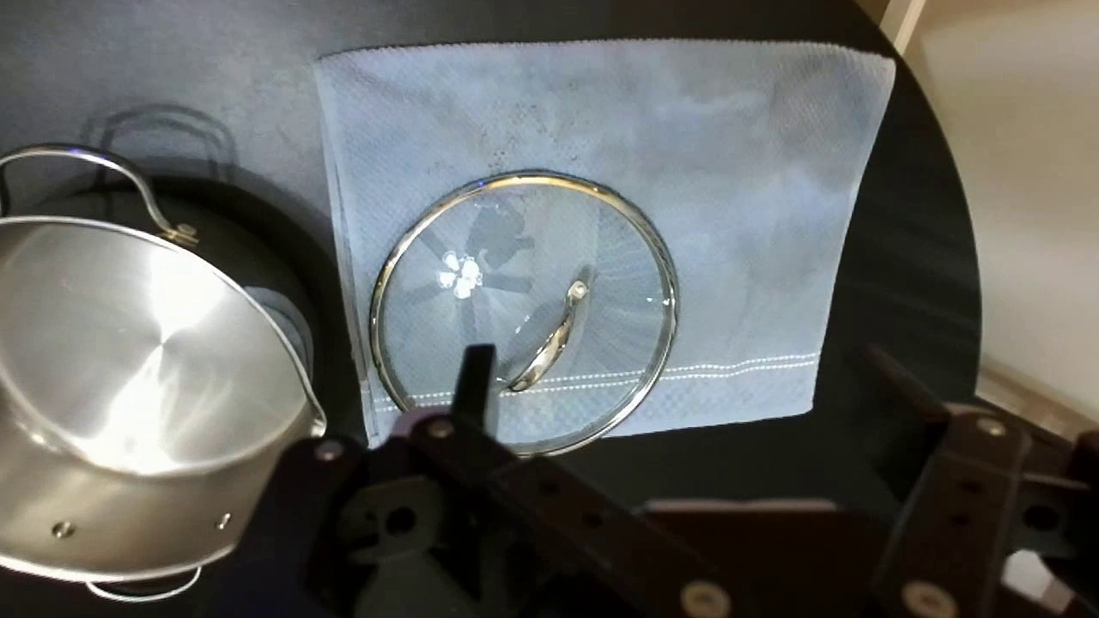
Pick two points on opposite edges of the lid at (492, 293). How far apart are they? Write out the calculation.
Actual span ≈ 25.4 cm
Edge pixels: (390, 254), (667, 360)
Apparent span = √((667 - 390)² + (360 - 254)²) = 297 px
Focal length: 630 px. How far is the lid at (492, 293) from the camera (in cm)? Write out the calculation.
Depth = focal length · actual span / apparent span = 630 · 25.4 / 297 = 53.9 cm
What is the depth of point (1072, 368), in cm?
88.0
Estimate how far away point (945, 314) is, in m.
0.605
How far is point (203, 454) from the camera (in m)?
0.501
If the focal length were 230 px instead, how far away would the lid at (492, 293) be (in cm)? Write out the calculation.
Depth = focal length · actual span / apparent span = 230 · 25.4 / 297 = 19.7 cm
